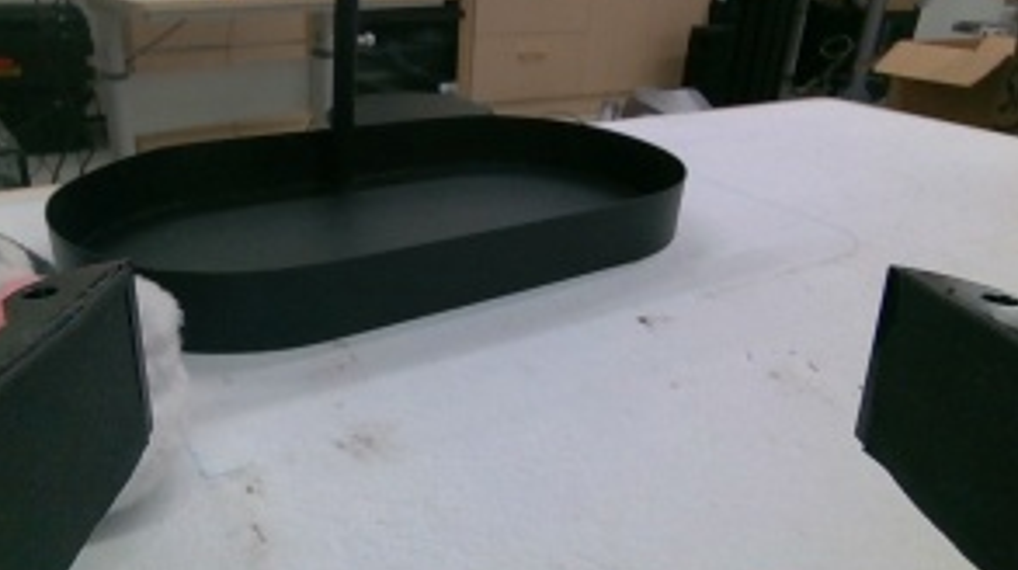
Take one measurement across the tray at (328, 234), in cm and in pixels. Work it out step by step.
Physical span: about 25.4 cm
Opposite edges: (65, 264), (680, 199)
Span in pixels = sqrt((680 - 65)^2 + (264 - 199)^2) = 618 px
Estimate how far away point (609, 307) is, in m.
0.29
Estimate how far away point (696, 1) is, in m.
3.47
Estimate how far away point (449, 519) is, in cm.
18.7
